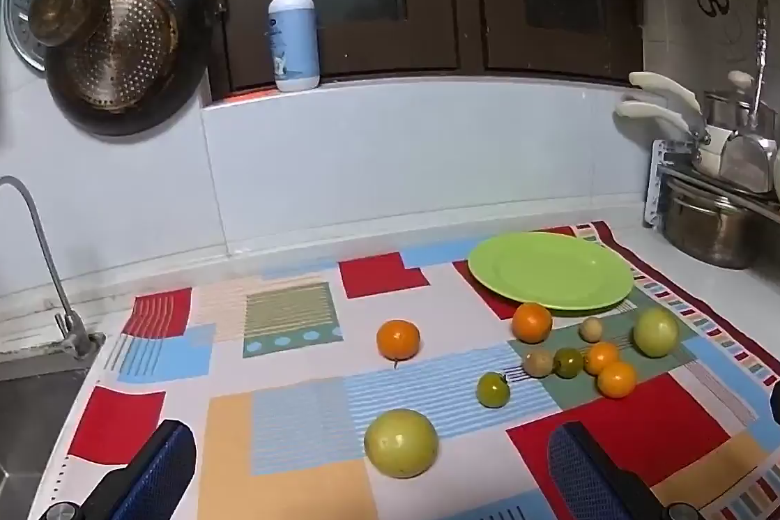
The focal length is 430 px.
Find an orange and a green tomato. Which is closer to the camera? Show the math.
Orange: at (397, 339), depth: about 39.0 cm
Green tomato: at (656, 327), depth: about 34.9 cm
Compare the depths: 34.9 < 39.0
Closer to the camera: green tomato
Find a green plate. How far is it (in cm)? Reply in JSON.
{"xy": [541, 267], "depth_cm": 54.5}
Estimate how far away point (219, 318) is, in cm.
50.1
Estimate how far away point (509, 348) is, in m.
0.41
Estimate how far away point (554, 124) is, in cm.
57.3
